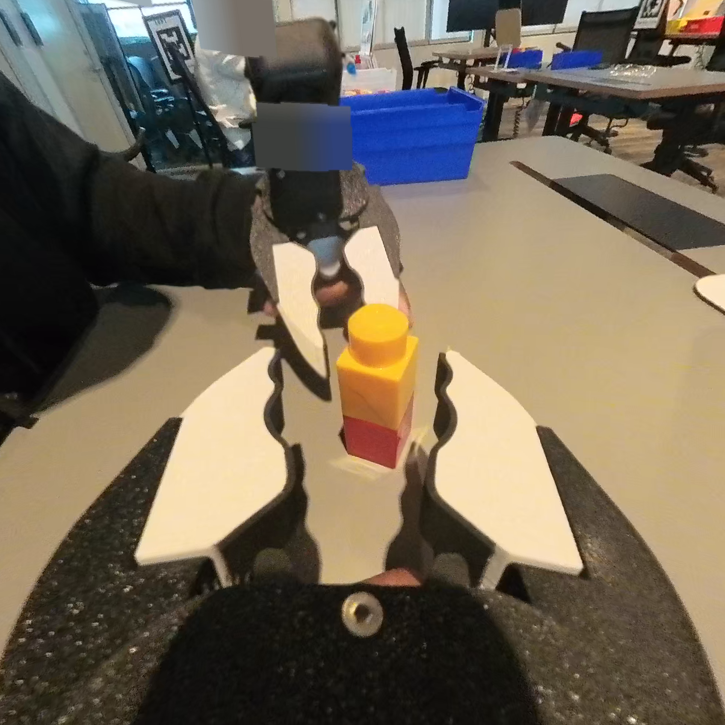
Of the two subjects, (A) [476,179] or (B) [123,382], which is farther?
(A) [476,179]

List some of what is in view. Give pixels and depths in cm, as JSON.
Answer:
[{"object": "red block", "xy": [374, 444], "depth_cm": 19.0}]

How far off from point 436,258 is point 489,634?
0.382 metres

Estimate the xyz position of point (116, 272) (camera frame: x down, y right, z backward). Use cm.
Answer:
(-9.5, -26.3, -36.8)

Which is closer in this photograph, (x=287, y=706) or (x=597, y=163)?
(x=287, y=706)

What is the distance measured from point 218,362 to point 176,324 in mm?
80

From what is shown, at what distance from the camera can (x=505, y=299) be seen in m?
0.323

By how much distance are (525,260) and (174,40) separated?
2.867 m

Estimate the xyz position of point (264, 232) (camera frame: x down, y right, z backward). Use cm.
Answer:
(-8.6, -6.5, -23.1)

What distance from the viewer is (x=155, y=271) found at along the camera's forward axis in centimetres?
36.4

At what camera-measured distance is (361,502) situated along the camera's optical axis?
7.36 inches

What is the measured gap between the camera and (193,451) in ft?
0.255

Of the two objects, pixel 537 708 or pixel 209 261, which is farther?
pixel 209 261

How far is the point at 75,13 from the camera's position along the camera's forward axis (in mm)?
2900

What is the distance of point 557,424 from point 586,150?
2.261ft

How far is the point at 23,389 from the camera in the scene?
253mm

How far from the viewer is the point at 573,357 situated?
261mm

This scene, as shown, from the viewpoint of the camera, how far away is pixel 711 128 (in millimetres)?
2161
